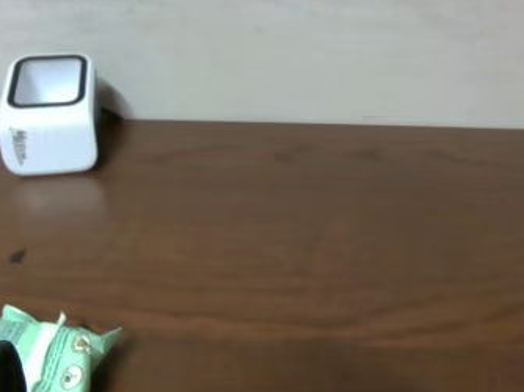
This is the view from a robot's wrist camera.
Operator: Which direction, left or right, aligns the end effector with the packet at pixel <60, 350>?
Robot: Left
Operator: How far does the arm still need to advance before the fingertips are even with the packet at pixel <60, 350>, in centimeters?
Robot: 14.1 cm
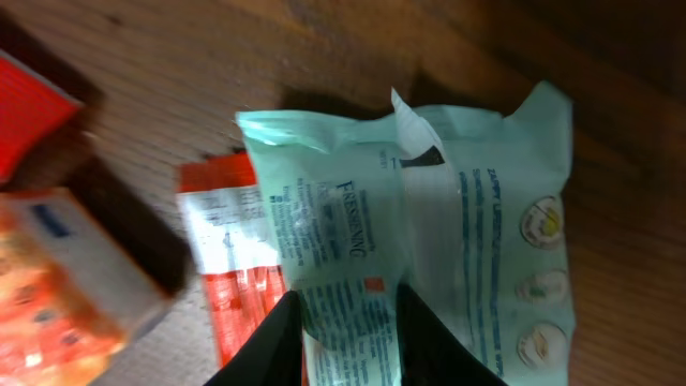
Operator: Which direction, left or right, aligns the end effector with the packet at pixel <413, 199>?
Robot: Right
